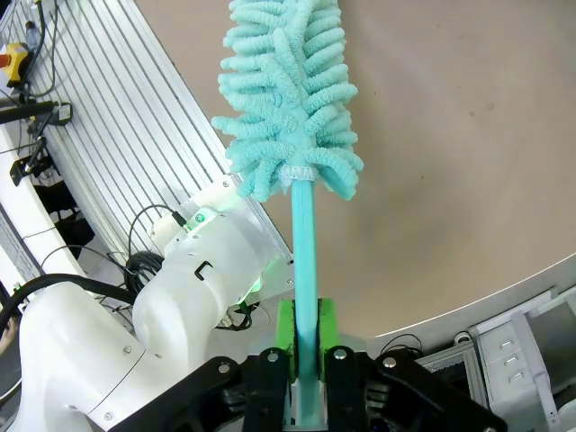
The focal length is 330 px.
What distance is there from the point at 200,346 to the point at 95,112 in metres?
0.523

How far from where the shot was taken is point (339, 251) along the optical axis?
1.281ft

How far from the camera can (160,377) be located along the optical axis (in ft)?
0.977

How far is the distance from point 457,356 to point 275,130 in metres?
1.589

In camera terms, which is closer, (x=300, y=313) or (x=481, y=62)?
(x=300, y=313)

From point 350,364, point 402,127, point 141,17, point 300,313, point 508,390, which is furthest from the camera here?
point 508,390

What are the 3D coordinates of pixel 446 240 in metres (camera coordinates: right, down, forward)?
(0.186, 0.020, 0.348)

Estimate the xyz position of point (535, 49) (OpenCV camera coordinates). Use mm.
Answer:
(263, -184, 234)

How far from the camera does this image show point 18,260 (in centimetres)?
68.8

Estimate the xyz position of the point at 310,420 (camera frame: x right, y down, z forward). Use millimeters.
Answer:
(10, 85, 123)

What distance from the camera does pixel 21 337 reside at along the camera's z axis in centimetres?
24.5

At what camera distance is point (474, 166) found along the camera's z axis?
0.307 metres

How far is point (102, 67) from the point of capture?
1.726 ft

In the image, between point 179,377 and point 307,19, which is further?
point 179,377

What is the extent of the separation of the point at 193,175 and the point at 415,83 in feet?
1.336

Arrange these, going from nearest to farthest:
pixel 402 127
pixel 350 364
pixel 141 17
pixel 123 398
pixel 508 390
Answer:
pixel 350 364, pixel 123 398, pixel 402 127, pixel 141 17, pixel 508 390

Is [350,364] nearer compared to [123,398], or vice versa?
[350,364]

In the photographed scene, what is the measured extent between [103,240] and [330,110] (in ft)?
2.435

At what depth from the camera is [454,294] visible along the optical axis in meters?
0.372

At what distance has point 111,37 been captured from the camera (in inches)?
19.51

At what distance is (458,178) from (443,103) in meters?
0.083

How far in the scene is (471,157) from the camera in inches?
11.99

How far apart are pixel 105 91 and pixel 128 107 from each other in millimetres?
74
